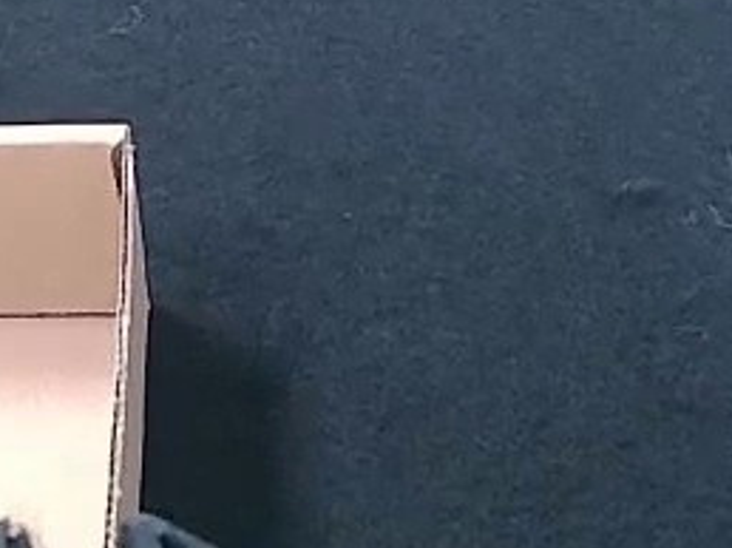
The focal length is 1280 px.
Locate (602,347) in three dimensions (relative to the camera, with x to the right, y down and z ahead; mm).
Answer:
(46, 15, 266)

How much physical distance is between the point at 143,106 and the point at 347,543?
0.409ft

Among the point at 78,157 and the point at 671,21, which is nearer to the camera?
the point at 78,157

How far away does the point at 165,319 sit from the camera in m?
0.269

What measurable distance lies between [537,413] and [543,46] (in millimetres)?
103

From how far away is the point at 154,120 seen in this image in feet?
0.998

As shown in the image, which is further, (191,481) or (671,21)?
(671,21)

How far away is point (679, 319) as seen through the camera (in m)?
0.271

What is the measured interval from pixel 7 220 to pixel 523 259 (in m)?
0.107

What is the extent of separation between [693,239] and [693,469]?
2.19 inches

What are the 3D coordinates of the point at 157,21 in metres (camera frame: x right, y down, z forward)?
(-0.052, -0.064, 0.326)

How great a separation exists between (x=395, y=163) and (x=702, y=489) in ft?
0.318

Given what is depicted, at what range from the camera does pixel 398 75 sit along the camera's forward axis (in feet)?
1.032

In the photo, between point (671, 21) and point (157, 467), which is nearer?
point (157, 467)

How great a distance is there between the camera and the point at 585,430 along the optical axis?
254mm

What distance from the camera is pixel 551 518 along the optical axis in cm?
24.2

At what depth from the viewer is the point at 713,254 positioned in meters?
0.282

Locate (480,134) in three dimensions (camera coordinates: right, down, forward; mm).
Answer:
(25, -31, 303)

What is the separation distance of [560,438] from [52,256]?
0.107 m

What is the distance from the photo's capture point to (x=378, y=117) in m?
0.306

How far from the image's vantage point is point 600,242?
28.3cm
